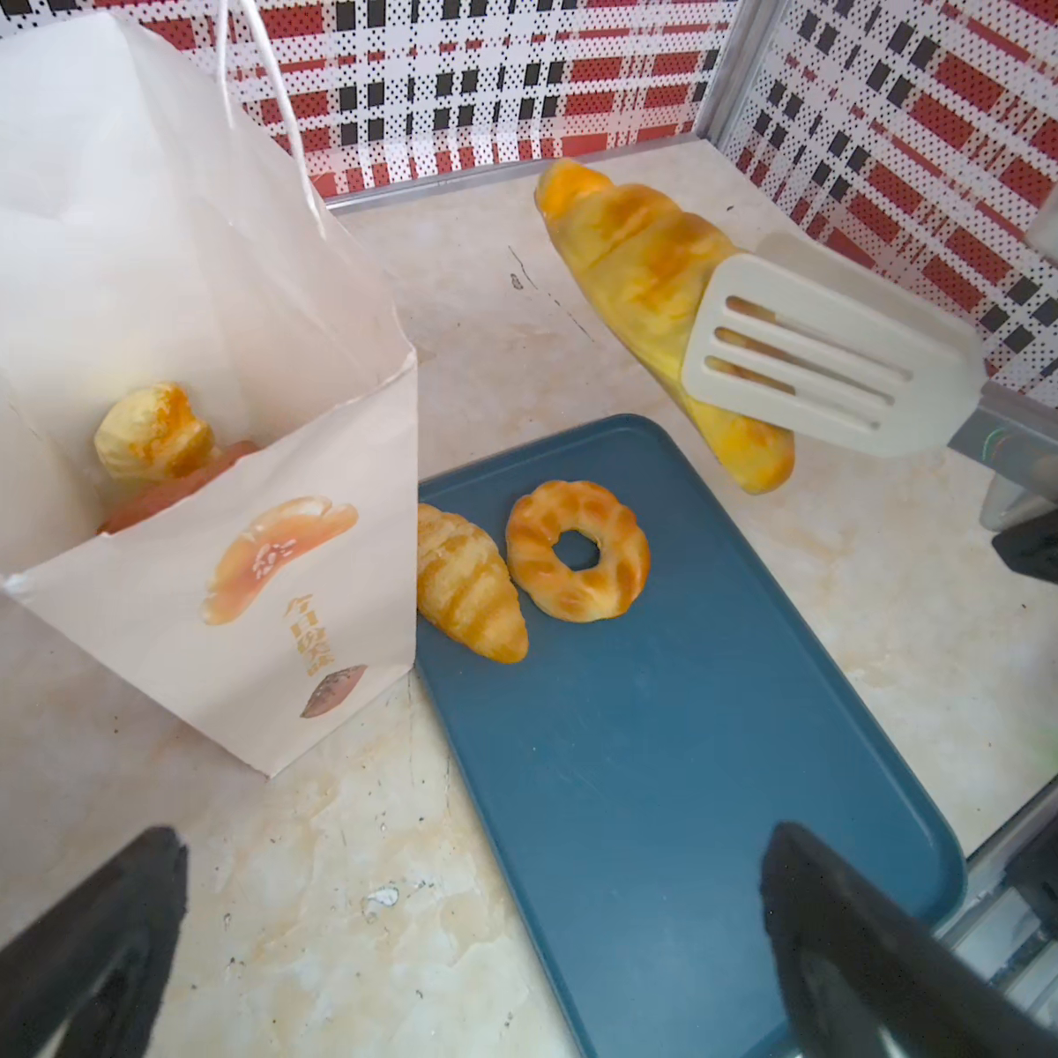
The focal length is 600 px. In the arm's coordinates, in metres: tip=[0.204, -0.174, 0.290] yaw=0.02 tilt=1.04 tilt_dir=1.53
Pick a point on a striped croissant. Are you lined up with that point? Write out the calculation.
Striped croissant: pixel (470, 587)
Where the gripper would land, going straight down: (413, 914)
Offset right in the image ≈ 0.026 m
Offset up in the image ≈ 0.165 m
Image right, in the arm's axes = (cos(yaw), sin(yaw)) = (cos(0.02), sin(0.02)) = (1.000, 0.020)
Image up, in the arm's axes = (-sin(yaw), cos(yaw)) = (-0.020, 1.000)
Move = offset right × image right + offset up × image up = 0.026 × (1.000, 0.020) + 0.165 × (-0.020, 1.000) = (0.023, 0.166) m
Goal = tip + move = (0.204, -0.174) + (0.023, 0.166) = (0.227, -0.008) m
Distance to move = √(0.023² + 0.166²) = 0.168 m
Lined up (within 0.02 m)? 0.168 ≥ 0.02, so no
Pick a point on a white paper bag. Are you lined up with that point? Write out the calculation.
White paper bag: pixel (53, 274)
Where the gripper would land, going straight down: (413, 914)
Offset right in the image ≈ -0.190 m
Offset up in the image ≈ 0.241 m
Image right, in the arm's axes = (cos(yaw), sin(yaw)) = (cos(0.02), sin(0.02)) = (1.000, 0.020)
Image up, in the arm's axes = (-sin(yaw), cos(yaw)) = (-0.020, 1.000)
Move = offset right × image right + offset up × image up = -0.190 × (1.000, 0.020) + 0.241 × (-0.020, 1.000) = (-0.195, 0.237) m
Goal = tip + move = (0.204, -0.174) + (-0.195, 0.237) = (0.009, 0.063) m
Distance to move = √((-0.195)² + 0.237²) = 0.307 m
Lined up (within 0.02 m)? 0.307 ≥ 0.02, so no
